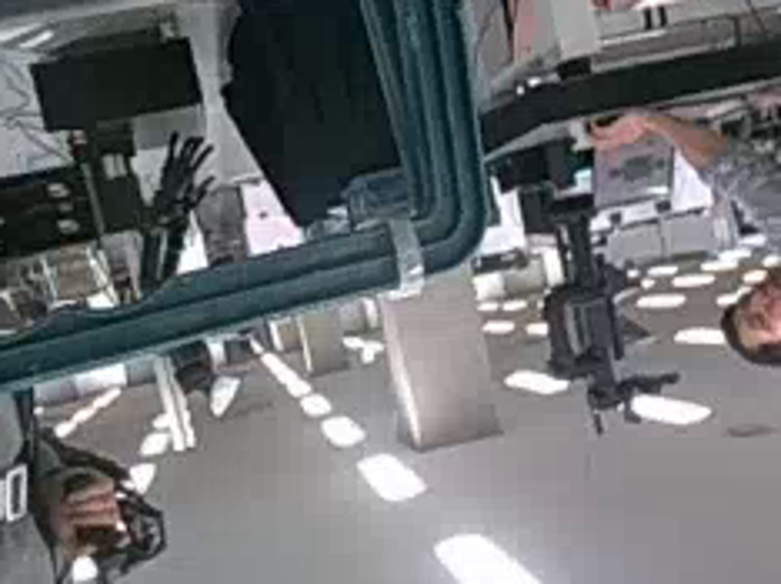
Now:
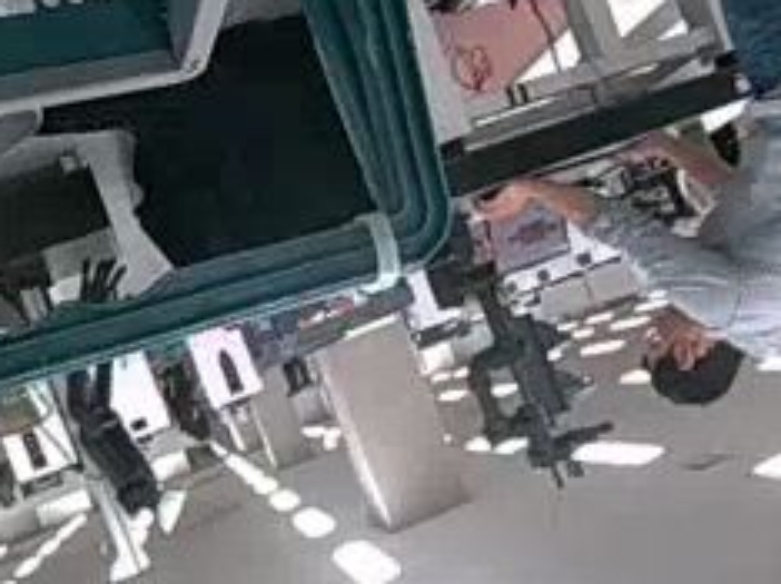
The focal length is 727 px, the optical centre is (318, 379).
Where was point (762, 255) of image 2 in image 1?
out of view
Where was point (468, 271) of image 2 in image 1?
[564, 200]
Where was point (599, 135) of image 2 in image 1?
[731, 73]
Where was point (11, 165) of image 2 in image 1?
[107, 28]
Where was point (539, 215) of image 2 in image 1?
[648, 150]
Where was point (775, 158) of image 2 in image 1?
out of view
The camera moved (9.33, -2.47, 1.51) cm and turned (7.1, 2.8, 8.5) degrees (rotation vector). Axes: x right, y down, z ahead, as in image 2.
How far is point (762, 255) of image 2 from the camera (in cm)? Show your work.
In image 1: out of view, so can't triangulate
Depth by eye ≈ 153.9 cm
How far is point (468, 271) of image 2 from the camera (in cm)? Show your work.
In image 1: (564, 200)
Lens distortion: small
Without the rotation = (564, 200) rotated by (-7.1, -2.8, -8.5) degrees = (498, 265)
Parallax in x = 498 − 468 = 30 px
Pixels from centre = 498 − 318 = 180 px
Depth = (focal length × move right − pixels from centre × move ahead) / parallax = (727 × 9.33 − 180 × 1.51) / 30 = (6782.91 − 271.8) / 30 = 6511.11 / 30 = 217.0 cm
